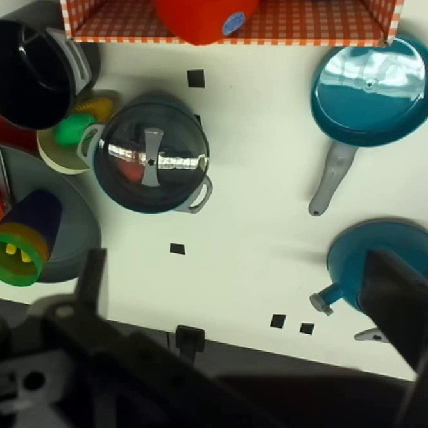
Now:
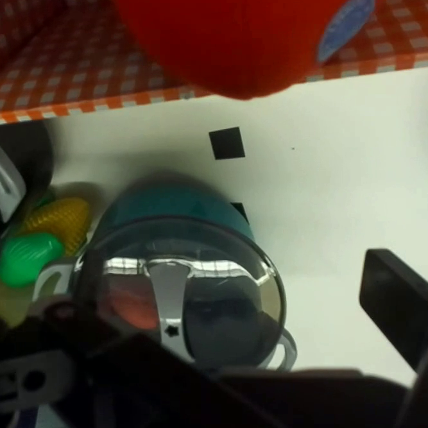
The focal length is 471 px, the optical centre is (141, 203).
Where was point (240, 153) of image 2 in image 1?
[202, 85]
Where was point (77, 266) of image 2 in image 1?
[107, 126]
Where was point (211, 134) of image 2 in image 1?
[188, 71]
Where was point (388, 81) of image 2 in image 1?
[277, 56]
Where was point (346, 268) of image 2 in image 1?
[251, 163]
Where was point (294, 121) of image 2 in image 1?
[232, 71]
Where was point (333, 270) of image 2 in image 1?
[246, 165]
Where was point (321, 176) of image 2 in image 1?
[243, 105]
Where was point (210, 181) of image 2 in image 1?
[183, 100]
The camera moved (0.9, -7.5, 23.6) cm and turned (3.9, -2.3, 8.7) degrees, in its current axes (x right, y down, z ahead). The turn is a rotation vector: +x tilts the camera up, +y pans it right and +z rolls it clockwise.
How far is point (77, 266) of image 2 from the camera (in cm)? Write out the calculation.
In image 1: (107, 126)
Lens distortion: small
Corrected for the turn = (107, 126) rotated by (-3.9, 2.3, -8.7) degrees = (117, 163)
Parallax in y = 163 − 266 = -103 px
Pixels from centre = 163 − 203 = -40 px
Depth = (focal length × move down − pixels from centre × move ahead) / parallax = (471 × (-7.5) − (-40) × 23.6) / (-103) = (-3532.5 − (-944)) / (-103) = -2588.5 / (-103) = 25.1 cm
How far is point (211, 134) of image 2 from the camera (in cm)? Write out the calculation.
In image 1: (188, 71)
Lens distortion: small
Corrected for the turn = (188, 71) rotated by (-3.9, 2.3, -8.7) degrees = (188, 98)
Parallax in y = 98 − 134 = -36 px
Pixels from centre = 98 − 203 = -105 px
Depth = (focal length × move down − pixels from centre × move ahead) / parallax = (471 × (-7.5) − (-105) × 23.6) / (-36) = (-3532.5 − (-2478)) / (-36) = -1054.5 / (-36) = 29.3 cm
